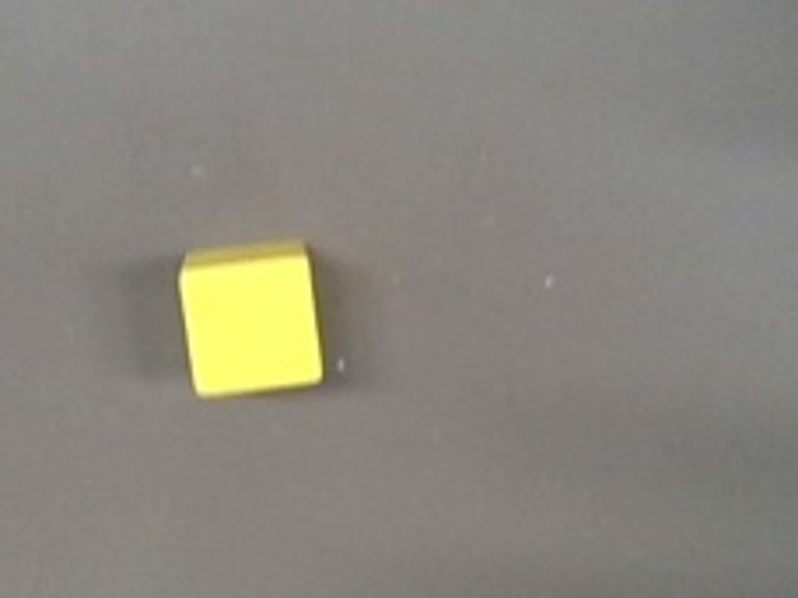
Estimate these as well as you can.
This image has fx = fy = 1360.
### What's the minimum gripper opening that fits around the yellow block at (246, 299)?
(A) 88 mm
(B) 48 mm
B

